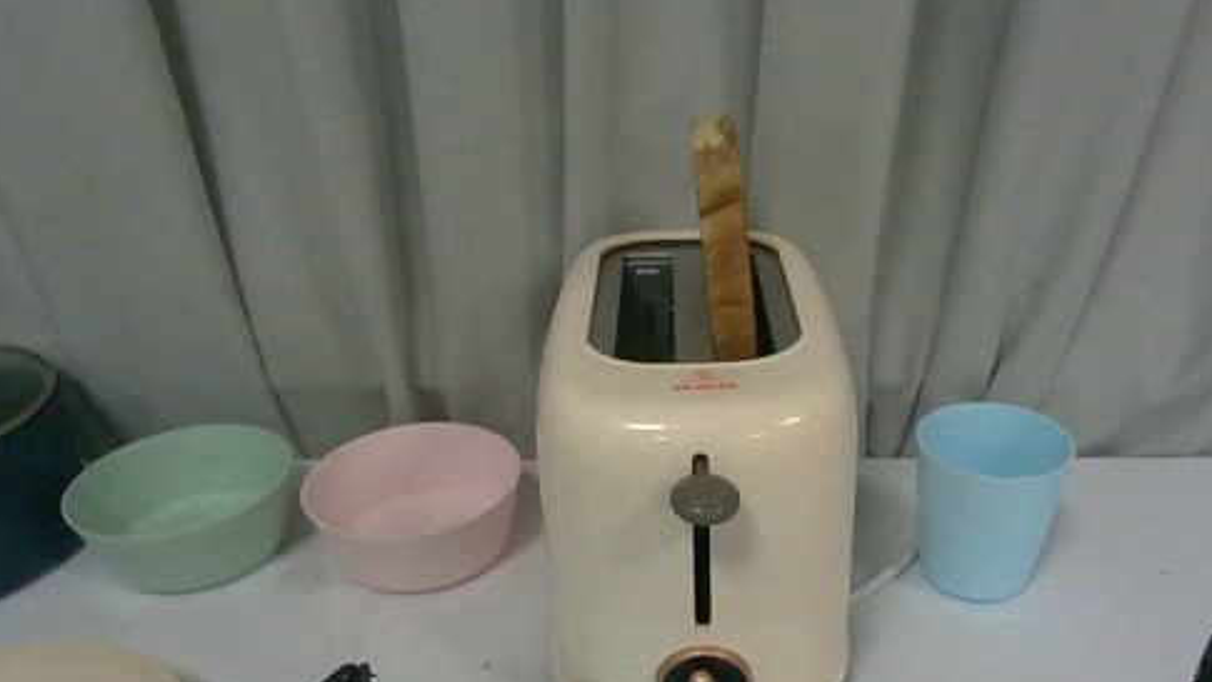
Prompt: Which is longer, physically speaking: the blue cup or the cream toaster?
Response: The cream toaster

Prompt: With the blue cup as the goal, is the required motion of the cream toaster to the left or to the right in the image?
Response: Right

